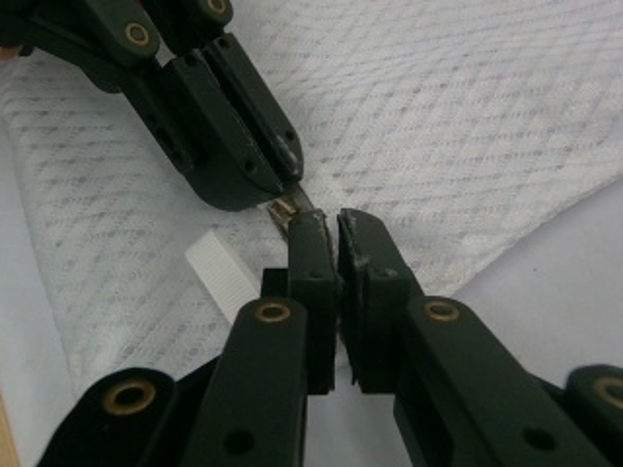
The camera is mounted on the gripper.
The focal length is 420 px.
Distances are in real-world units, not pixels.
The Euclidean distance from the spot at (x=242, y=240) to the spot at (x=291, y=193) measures 1.9 centimeters.
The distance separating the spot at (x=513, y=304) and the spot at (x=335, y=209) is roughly 5.1 centimeters.
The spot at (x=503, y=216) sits 11.5 centimeters from the camera.
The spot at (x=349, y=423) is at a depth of 10.2 centimeters.
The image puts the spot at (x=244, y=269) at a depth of 10.3 centimeters.
